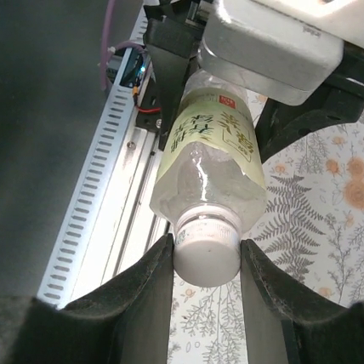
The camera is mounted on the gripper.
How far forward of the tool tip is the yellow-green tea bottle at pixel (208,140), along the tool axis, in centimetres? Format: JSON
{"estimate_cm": 5.3}
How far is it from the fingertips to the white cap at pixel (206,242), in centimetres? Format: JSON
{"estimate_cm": 1.3}
